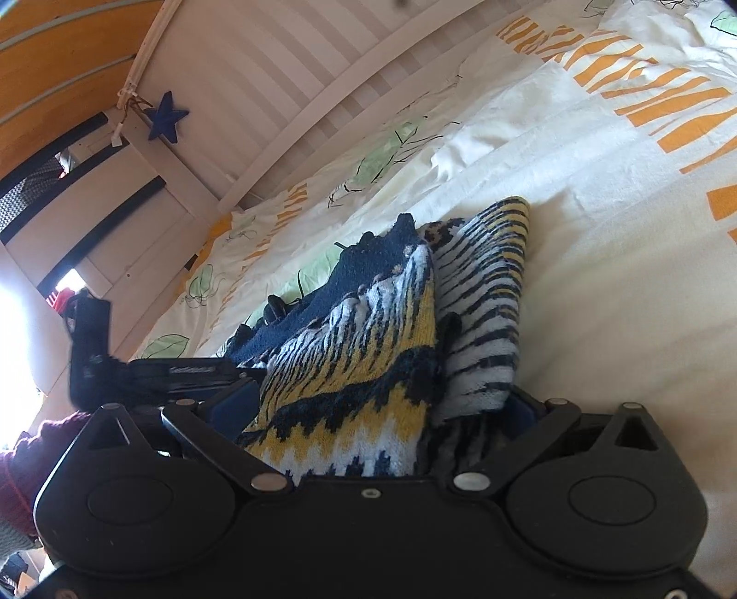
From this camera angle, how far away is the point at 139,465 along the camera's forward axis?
0.052 meters

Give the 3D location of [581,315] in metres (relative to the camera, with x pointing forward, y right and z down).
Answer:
(0.117, 0.081, 0.005)

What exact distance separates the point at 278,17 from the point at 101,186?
95.2 cm

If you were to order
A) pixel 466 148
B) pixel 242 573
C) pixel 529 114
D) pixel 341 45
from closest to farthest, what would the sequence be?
pixel 242 573 < pixel 529 114 < pixel 466 148 < pixel 341 45

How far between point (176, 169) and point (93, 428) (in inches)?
63.76

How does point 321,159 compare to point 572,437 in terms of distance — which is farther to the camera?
point 321,159

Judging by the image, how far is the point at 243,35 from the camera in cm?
88.4

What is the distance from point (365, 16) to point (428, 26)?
0.674ft

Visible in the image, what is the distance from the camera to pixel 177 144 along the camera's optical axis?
4.169 ft

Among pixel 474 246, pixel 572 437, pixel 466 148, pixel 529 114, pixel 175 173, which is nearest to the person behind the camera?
pixel 572 437

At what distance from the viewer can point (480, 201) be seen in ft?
0.779

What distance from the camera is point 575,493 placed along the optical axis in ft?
0.155

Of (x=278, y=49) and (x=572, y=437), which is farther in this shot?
(x=278, y=49)

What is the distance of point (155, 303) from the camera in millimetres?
1113

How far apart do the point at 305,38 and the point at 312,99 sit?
0.229 metres

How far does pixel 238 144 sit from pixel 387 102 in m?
0.647

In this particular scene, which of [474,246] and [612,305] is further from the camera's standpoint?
[474,246]

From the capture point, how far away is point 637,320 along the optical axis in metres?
0.096

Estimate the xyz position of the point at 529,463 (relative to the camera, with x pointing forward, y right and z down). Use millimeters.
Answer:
(60, 32, 34)

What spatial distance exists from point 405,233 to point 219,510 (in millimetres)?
232

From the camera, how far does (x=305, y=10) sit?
796 millimetres

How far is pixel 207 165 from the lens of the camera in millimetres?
1325

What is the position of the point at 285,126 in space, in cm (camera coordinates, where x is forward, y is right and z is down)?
(112.7, -32.2, -64.5)
